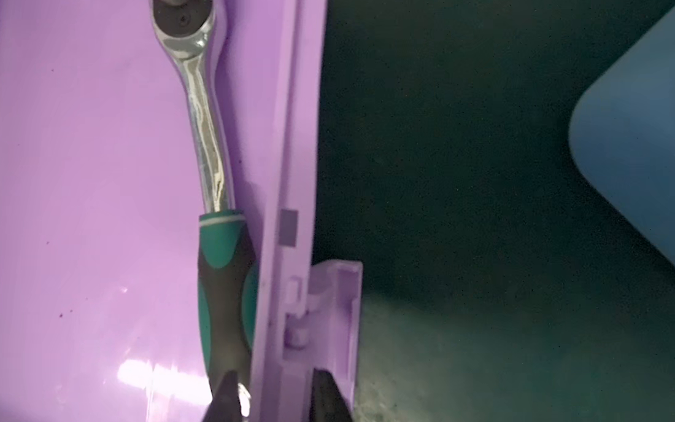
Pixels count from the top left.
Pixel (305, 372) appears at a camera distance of 8.5 centimetres.
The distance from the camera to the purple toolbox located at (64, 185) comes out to 14.9 centimetres.
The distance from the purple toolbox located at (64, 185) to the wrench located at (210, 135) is 6.9 centimetres.
